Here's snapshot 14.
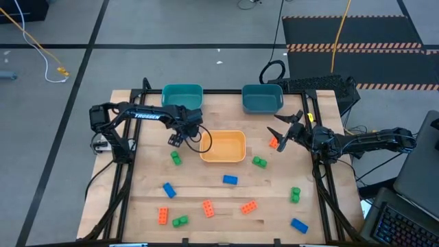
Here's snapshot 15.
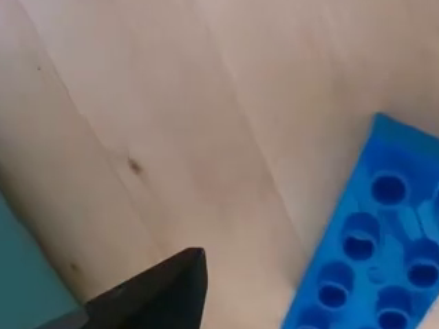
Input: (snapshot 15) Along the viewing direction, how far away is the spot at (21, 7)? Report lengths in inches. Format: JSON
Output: {"value_in": 5.6}
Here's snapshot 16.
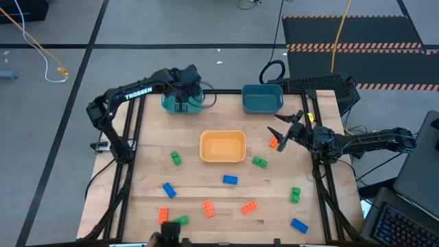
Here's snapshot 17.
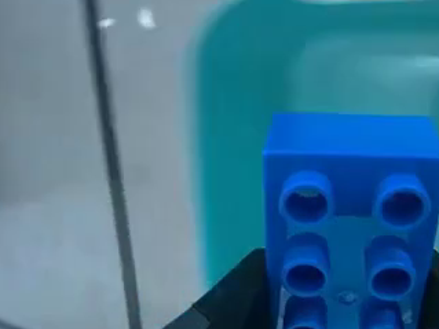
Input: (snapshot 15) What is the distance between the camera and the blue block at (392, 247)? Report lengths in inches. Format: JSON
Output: {"value_in": 4.3}
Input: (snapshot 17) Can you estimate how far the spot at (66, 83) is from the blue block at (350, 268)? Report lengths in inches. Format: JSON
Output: {"value_in": 65.8}
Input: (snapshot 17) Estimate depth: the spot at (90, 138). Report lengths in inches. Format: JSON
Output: {"value_in": 64.7}
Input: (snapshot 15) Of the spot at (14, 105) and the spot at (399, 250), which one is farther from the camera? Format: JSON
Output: {"value": "spot at (14, 105)"}
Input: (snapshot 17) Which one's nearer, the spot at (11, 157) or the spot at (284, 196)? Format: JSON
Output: {"value": "spot at (284, 196)"}
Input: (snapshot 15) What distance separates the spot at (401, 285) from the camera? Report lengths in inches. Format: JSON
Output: {"value_in": 4.4}
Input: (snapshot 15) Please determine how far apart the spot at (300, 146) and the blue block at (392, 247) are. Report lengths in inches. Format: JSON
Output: {"value_in": 1.5}
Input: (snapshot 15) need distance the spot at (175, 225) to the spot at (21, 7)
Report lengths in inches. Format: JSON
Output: {"value_in": 3.0}
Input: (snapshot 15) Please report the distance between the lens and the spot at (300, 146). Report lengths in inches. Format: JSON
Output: {"value_in": 4.9}
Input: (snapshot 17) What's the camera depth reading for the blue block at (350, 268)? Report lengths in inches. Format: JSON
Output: {"value_in": 3.3}
